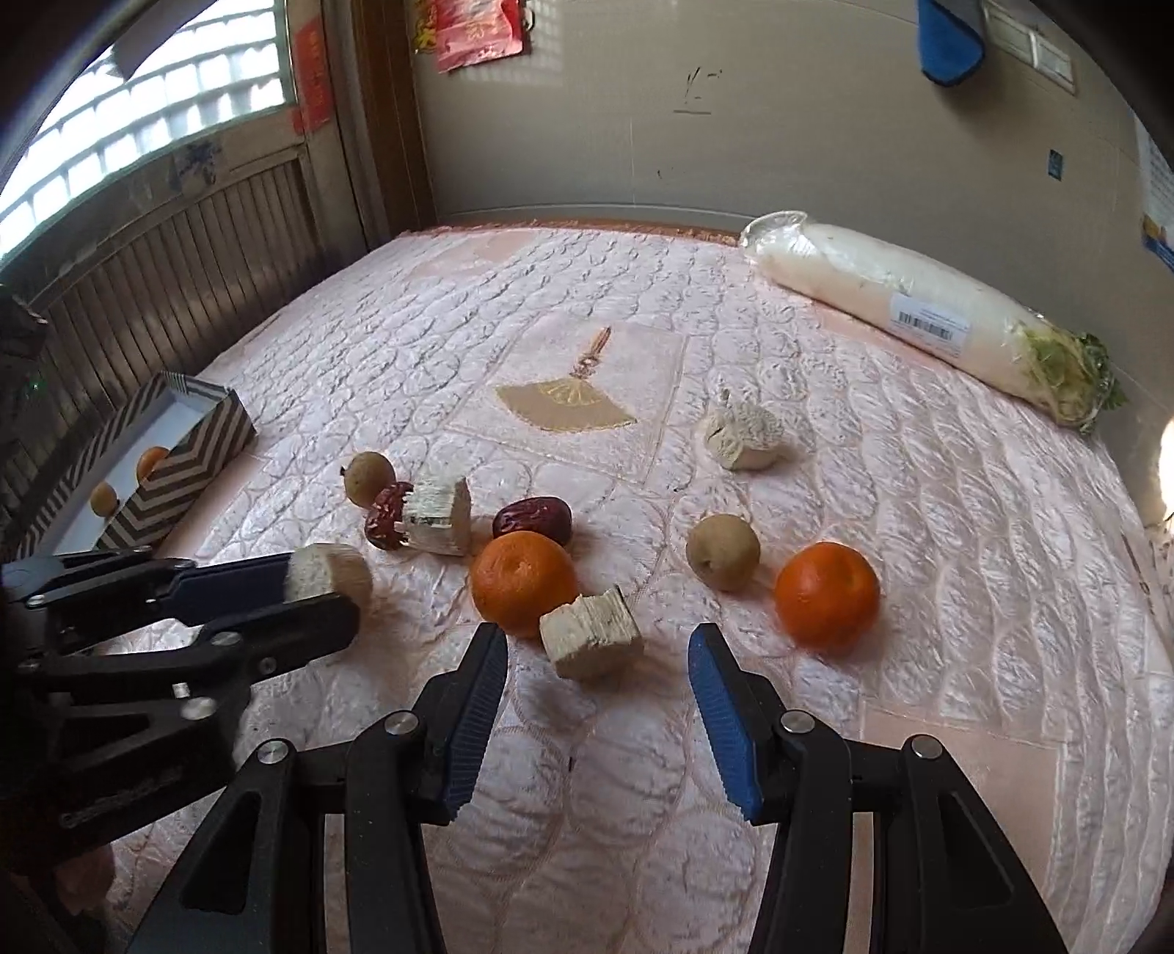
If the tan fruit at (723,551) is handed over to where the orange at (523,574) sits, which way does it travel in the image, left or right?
left
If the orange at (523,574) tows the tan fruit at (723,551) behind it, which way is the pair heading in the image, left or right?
left
